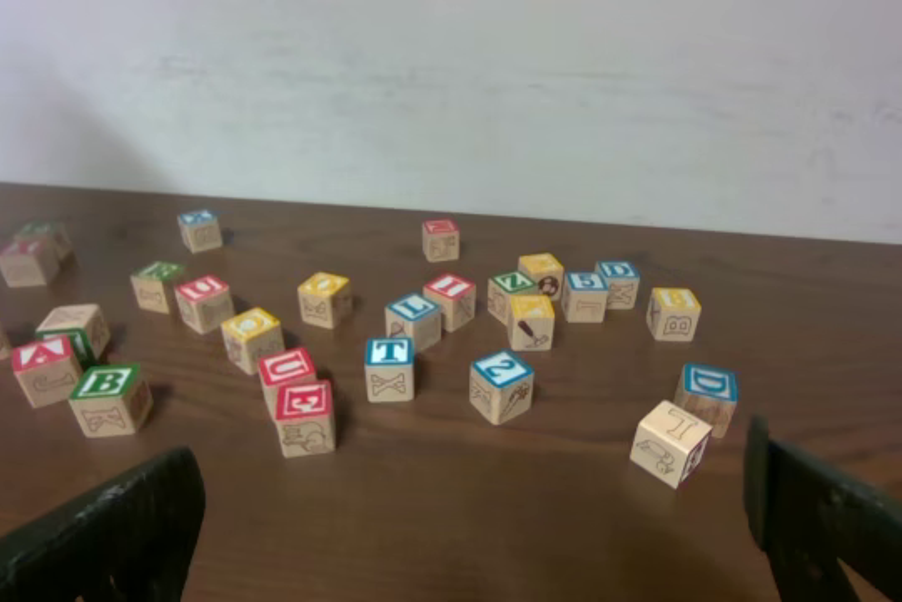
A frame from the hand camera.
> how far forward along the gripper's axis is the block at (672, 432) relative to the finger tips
0.17 m
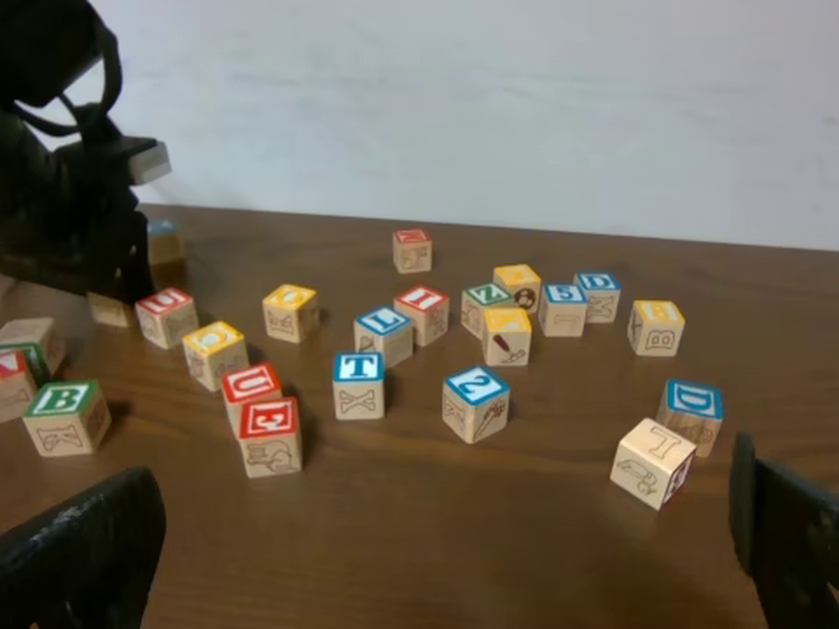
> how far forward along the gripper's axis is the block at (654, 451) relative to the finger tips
0.17 m
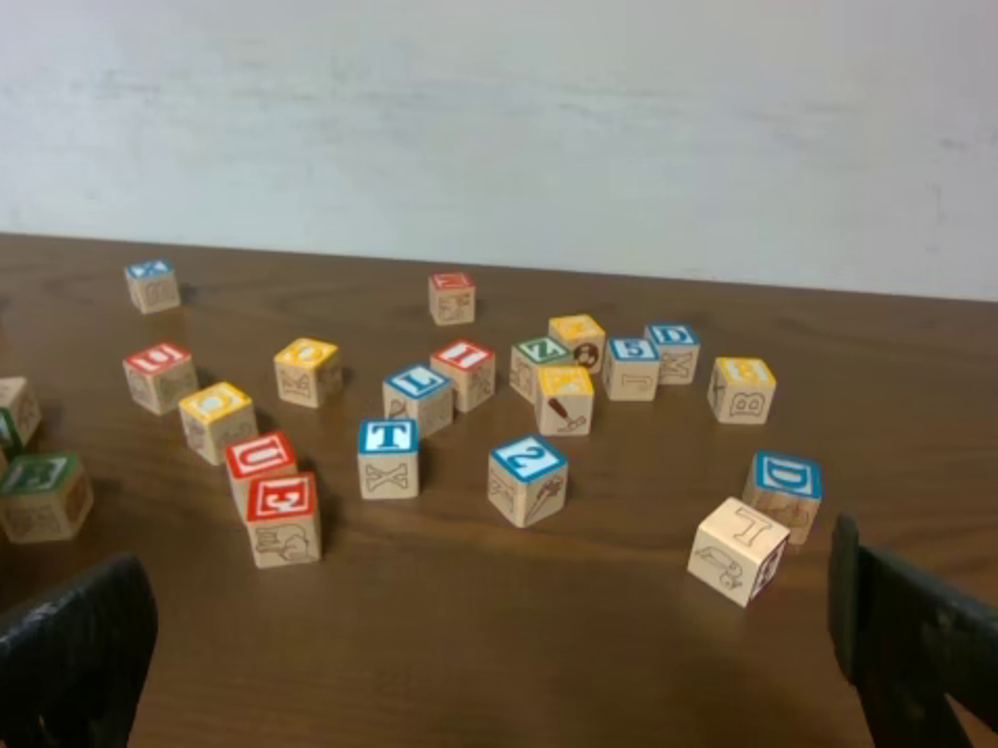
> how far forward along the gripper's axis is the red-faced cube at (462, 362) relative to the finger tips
0.31 m
